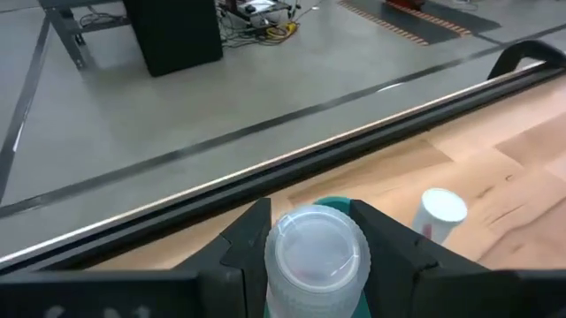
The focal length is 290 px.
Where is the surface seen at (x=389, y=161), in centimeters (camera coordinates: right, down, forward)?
(12.2, -0.1, 33.4)

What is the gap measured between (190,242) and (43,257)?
0.106m

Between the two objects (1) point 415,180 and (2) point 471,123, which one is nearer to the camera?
(1) point 415,180

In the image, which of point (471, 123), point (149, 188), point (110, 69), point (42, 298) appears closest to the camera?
point (42, 298)

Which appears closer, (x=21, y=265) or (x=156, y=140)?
(x=21, y=265)

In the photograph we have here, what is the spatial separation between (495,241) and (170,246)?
0.285 m

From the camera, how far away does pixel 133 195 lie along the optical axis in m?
1.377

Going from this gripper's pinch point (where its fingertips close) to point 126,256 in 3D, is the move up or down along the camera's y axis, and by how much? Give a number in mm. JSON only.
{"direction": "down", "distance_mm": 61}

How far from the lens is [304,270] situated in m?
0.078

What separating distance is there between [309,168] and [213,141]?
1.432m

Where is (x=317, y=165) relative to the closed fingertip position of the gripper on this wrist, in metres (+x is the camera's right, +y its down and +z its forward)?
(0.024, -0.015, 0.204)

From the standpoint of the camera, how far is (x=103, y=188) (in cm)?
141.5

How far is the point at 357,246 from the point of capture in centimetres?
8.1

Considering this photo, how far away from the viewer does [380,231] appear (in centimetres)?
7.8

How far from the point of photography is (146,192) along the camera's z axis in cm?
138.8

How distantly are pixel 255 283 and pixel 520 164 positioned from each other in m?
0.380

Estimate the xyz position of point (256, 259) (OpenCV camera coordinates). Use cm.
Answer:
(-0.8, 2.5, 7.3)

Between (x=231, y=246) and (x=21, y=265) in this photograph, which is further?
(x=21, y=265)

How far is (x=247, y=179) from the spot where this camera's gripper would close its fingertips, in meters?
0.182

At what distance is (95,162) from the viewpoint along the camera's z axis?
1.536m

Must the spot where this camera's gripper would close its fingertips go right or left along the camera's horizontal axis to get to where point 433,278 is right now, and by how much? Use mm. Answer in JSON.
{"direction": "right", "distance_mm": 19}

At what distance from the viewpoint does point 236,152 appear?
159.3cm

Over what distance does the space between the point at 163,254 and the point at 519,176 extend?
14.78 inches

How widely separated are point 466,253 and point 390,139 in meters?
0.157

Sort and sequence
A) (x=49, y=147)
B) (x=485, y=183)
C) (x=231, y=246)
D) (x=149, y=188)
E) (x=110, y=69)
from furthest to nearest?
(x=110, y=69) > (x=49, y=147) > (x=149, y=188) > (x=485, y=183) > (x=231, y=246)

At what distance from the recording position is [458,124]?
0.390 m

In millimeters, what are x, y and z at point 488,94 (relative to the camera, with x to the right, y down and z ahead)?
(301, -100, 420)
